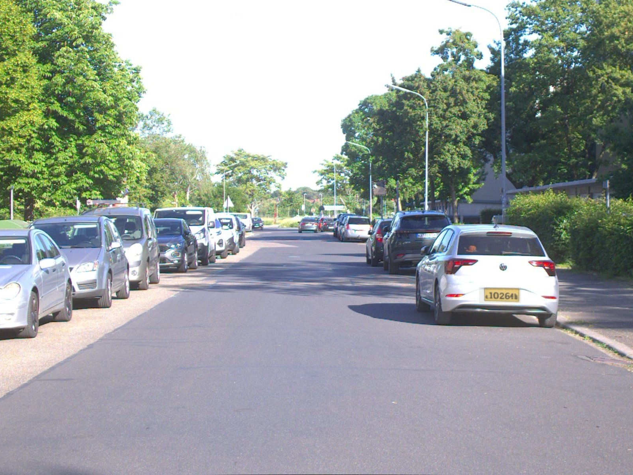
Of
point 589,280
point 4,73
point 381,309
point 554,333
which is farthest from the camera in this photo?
point 4,73

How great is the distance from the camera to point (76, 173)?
160 feet

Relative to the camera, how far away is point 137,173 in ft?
161

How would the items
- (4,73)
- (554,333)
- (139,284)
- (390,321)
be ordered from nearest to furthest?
(554,333) < (390,321) < (139,284) < (4,73)

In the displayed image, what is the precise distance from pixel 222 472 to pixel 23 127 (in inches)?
1337

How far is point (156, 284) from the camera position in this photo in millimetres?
28903

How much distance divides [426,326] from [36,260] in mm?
5572

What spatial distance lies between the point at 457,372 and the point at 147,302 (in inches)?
459

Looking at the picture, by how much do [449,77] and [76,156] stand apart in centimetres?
3530

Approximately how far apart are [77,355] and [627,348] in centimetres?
650

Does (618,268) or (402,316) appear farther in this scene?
(618,268)

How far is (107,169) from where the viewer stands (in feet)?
159

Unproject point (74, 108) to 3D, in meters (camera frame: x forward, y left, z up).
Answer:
(47.99, 8.59, 4.54)

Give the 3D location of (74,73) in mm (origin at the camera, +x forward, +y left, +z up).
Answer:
(49054, 8756, 5901)

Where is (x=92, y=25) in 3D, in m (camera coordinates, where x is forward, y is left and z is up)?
(49.13, 8.12, 7.64)

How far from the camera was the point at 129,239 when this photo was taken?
25.5 meters

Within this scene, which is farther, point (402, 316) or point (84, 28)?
point (84, 28)

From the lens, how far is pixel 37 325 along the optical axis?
1730cm

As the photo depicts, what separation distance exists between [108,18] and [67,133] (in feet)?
14.8

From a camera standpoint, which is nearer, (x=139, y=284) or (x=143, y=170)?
(x=139, y=284)

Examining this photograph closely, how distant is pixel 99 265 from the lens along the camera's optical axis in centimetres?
2285

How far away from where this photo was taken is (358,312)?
70.2 feet

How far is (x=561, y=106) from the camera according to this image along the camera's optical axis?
76.9m
